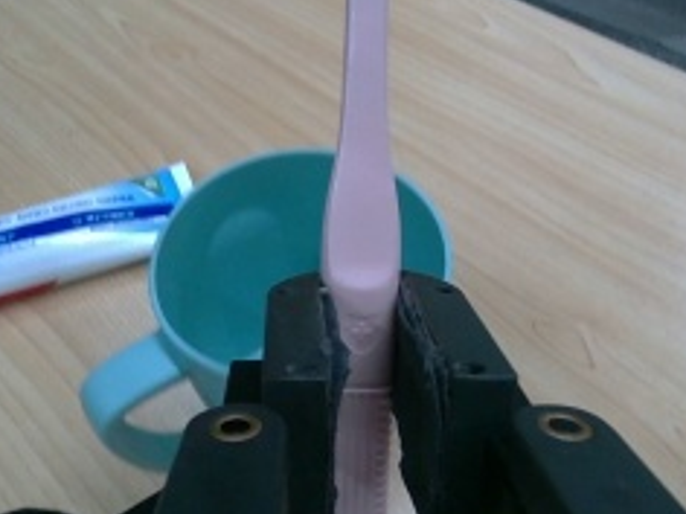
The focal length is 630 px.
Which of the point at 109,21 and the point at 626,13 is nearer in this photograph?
the point at 109,21

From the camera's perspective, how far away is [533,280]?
30.2cm

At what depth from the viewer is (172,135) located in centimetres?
36.6

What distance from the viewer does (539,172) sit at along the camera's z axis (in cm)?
34.6

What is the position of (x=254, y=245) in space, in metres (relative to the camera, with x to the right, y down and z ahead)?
(-0.032, -0.004, 0.228)

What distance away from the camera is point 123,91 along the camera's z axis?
39.1cm

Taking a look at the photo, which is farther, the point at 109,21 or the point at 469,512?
the point at 109,21

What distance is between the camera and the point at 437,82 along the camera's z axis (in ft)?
1.291

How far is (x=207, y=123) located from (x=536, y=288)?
20.7 cm

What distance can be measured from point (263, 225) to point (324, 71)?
0.673 feet

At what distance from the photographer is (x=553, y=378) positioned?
0.883 ft

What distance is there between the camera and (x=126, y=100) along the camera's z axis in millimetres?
385

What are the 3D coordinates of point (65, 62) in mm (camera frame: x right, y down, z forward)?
(-183, -128, 412)

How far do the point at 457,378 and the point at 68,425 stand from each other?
227mm

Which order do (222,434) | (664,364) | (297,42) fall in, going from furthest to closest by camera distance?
(297,42) → (664,364) → (222,434)

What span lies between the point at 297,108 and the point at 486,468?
1.070 ft

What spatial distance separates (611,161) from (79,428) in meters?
0.298

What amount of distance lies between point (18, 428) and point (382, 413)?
0.215 metres

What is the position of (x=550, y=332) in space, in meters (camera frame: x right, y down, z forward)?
(0.091, 0.034, 0.284)

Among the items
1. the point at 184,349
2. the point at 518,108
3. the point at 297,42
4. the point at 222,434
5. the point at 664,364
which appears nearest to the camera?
the point at 222,434

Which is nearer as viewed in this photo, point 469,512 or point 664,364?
point 469,512

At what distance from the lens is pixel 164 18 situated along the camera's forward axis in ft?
1.444

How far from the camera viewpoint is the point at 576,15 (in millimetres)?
1540
